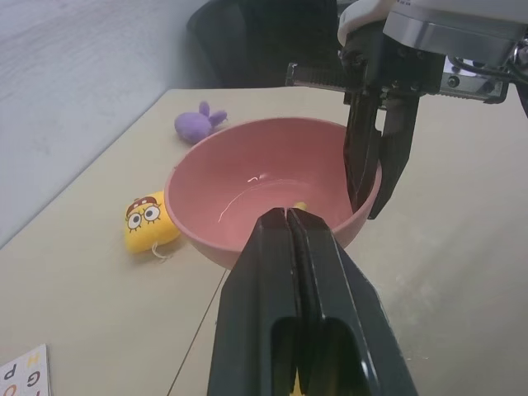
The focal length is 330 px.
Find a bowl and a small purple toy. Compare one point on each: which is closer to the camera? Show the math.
Bowl: at (256, 167), depth ~ 24.1 cm
Small purple toy: at (193, 127), depth ~ 57.2 cm
Depths: 24.1 < 57.2
Closer: bowl
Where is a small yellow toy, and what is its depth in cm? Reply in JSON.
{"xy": [149, 227], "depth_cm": 37.4}
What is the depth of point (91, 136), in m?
0.632
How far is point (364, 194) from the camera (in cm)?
18.1
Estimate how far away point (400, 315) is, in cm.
29.3
